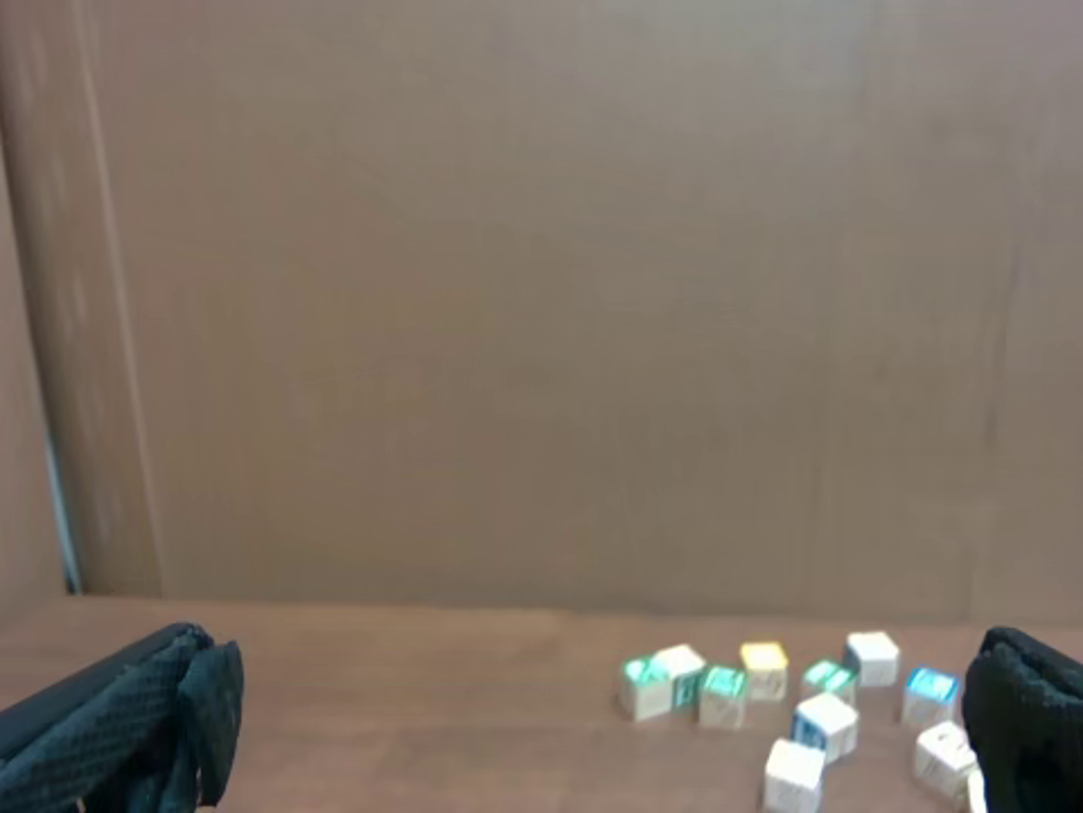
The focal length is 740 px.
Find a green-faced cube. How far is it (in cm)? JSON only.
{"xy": [725, 680], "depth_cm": 52.9}
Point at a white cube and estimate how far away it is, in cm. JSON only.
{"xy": [795, 759], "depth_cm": 45.1}
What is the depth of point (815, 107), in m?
0.574
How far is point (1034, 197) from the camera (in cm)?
57.8
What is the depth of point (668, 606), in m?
0.695
